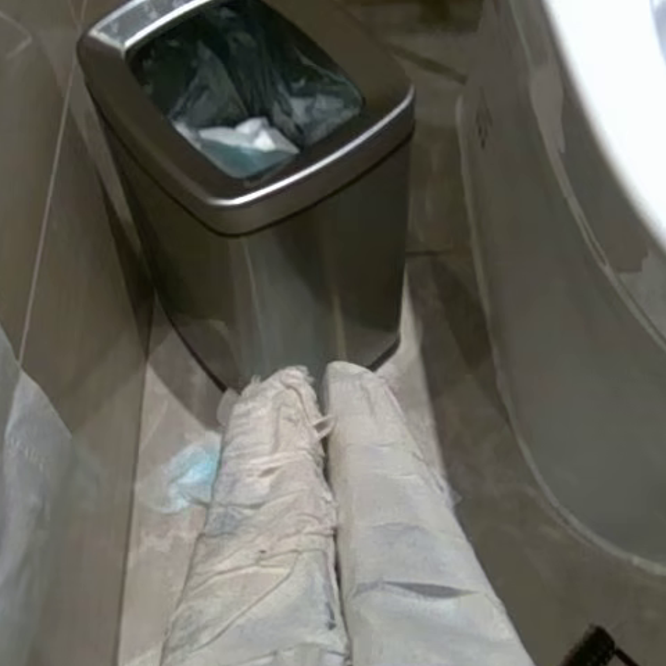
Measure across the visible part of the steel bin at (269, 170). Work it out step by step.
Real size ≈ 21.6 cm
Opposite edges: (135, 217), (413, 120)
Size in the image = √((413 − 135)² + (217 − 120)²) = 294 px
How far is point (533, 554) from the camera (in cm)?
75.7
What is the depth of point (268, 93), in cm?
74.3
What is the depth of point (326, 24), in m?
0.642
